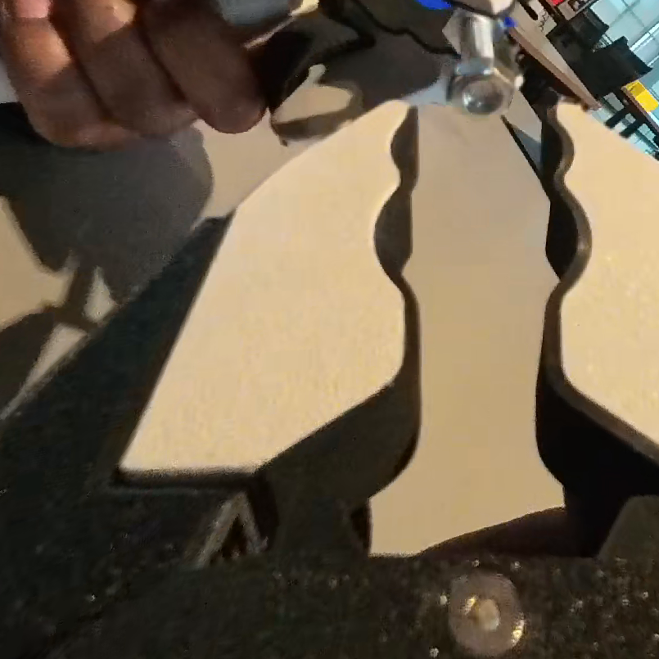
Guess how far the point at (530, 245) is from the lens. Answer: The estimated depth of the point at (530, 245) from the camera is 51.5 cm.
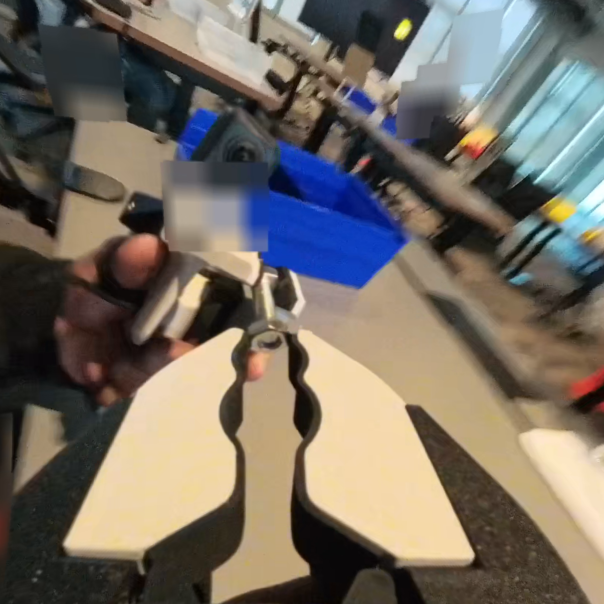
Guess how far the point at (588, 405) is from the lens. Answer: The estimated depth of the point at (588, 405) from the camera is 191.4 cm.
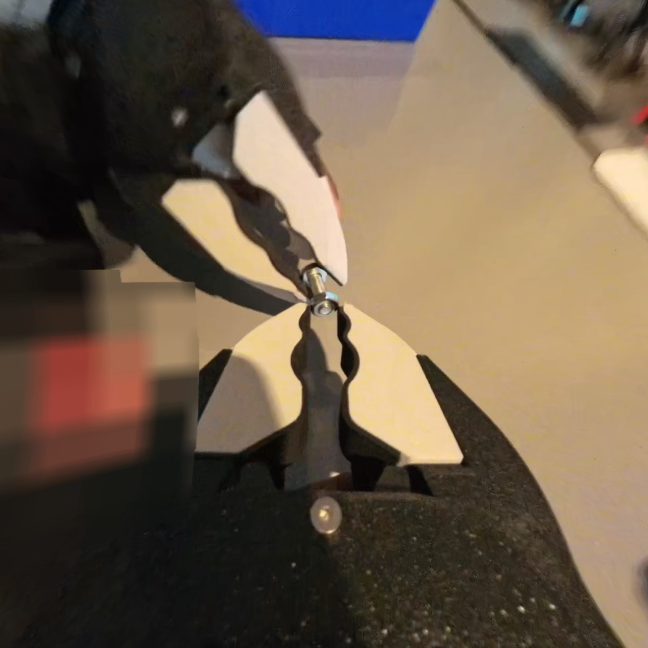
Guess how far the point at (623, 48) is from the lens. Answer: The estimated depth of the point at (623, 48) from the camera is 313.6 cm.
